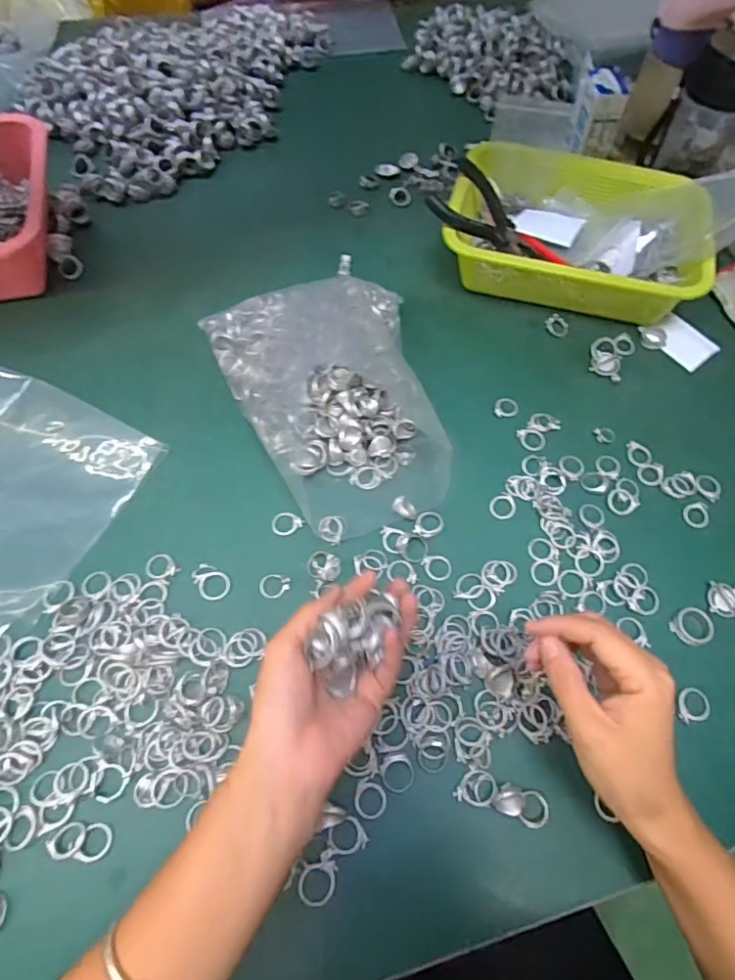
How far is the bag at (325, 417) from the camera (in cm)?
50.0
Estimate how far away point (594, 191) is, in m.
0.56
